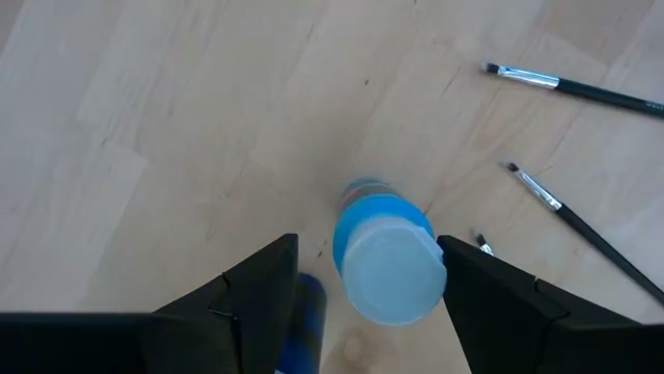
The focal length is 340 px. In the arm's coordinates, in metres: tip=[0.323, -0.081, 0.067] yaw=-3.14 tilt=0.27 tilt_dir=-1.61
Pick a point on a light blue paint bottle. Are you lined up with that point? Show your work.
Light blue paint bottle: at (386, 264)
Spot straight below the gripper: (366, 248)
Error right in the image ≈ 0.002 m
Error up in the image ≈ 0.002 m
Image right, in the arm's axes = (cos(yaw), sin(yaw)) = (cos(-3.14), sin(-3.14)) = (-1.000, -0.002)
Image up, in the arm's axes = (-sin(yaw), cos(yaw)) = (0.002, -1.000)
Move = error right × image right + error up × image up = 0.002 × (-1.000, -0.002) + 0.002 × (0.002, -1.000) = (-0.002, -0.002) m
New position = tip + move = (0.323, -0.081) + (-0.002, -0.002) = (0.321, -0.083) m
Length of the move = √((-0.002)² + (-0.002)²) = 0.003 m
Lined up (within 0.02 m)? 0.003 < 0.02, so yes
